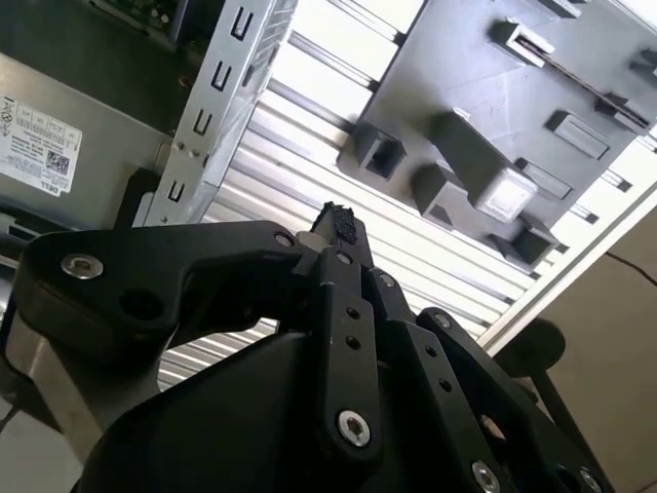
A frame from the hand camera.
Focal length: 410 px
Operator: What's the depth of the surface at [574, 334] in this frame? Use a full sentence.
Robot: The estimated depth of the surface at [574, 334] from the camera is 158.5 cm.
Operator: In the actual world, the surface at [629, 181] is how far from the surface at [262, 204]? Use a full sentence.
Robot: The surface at [262, 204] lies at a distance from the surface at [629, 181] of about 34.5 cm.
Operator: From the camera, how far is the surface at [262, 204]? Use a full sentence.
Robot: Seen from the camera, the surface at [262, 204] lies at a depth of 38.7 cm.
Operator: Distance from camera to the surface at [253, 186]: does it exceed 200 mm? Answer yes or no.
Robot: yes
